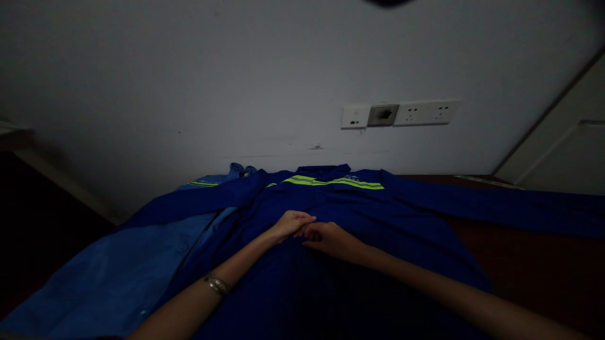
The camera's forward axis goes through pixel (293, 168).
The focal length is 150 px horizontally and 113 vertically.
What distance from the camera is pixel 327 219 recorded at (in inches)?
14.18

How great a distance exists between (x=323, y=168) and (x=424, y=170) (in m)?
0.380

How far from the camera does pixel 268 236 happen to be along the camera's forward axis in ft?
0.983

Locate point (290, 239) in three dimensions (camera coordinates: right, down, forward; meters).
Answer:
(-0.006, 0.212, 0.328)

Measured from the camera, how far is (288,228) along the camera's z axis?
31.7 cm

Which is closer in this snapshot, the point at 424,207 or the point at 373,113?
the point at 424,207

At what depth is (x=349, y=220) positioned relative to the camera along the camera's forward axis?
1.151ft

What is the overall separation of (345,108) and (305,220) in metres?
0.473

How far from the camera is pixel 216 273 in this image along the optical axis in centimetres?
24.2

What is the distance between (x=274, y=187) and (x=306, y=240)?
260mm

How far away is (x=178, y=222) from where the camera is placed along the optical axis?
0.397 metres

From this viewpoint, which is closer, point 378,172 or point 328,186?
point 328,186

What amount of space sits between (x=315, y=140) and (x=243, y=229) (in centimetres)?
45.4

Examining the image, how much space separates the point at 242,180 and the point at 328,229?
1.380ft

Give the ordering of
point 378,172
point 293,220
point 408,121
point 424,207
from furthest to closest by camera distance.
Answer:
1. point 378,172
2. point 408,121
3. point 424,207
4. point 293,220

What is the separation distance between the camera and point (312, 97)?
1.647 feet

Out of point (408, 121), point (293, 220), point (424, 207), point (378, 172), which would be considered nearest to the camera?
point (293, 220)

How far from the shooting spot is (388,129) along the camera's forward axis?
0.512 meters

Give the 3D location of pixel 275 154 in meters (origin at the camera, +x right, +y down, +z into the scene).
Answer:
(-0.075, -0.078, 0.634)

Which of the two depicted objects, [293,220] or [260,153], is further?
[260,153]

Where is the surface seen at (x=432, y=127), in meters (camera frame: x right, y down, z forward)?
(0.472, -0.183, 0.493)

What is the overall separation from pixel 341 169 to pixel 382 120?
0.869 ft

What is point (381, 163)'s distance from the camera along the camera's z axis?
1.884ft
